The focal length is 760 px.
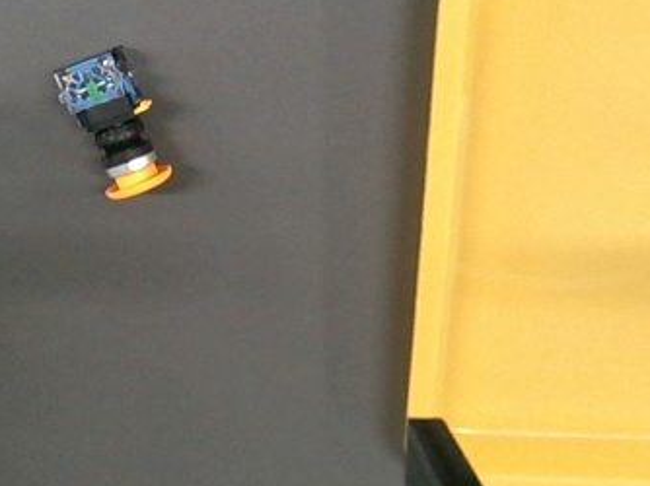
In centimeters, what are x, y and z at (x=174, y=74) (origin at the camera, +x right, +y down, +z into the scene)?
(-8.4, -9.4, 40.8)

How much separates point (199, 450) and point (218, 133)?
8.75 inches

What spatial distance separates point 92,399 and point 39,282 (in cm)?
9.0

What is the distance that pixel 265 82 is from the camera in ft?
1.351

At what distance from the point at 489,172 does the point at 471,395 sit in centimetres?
14.9

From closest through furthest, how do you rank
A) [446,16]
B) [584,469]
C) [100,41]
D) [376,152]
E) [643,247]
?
[446,16] → [100,41] → [376,152] → [643,247] → [584,469]

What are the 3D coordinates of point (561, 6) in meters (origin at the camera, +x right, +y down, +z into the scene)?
(0.121, -0.122, 0.398)

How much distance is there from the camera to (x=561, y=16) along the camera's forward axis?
0.400m

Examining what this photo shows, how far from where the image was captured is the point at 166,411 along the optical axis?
0.499 metres

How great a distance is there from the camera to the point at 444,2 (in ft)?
1.199

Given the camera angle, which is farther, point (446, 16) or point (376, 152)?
point (376, 152)

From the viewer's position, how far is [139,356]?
482mm

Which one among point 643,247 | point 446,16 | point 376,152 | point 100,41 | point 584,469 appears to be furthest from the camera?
point 584,469

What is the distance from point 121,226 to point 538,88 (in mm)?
248

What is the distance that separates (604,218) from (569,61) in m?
0.095

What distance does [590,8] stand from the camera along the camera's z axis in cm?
39.9

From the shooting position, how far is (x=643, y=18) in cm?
40.3

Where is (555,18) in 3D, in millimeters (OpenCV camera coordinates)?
(118, -117, 400)

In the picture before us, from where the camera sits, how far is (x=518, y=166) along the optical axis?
434mm

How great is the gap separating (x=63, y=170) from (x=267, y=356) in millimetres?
173

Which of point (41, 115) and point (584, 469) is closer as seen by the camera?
point (41, 115)

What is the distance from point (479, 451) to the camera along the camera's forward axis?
50.2 centimetres

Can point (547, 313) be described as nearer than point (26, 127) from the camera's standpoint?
No
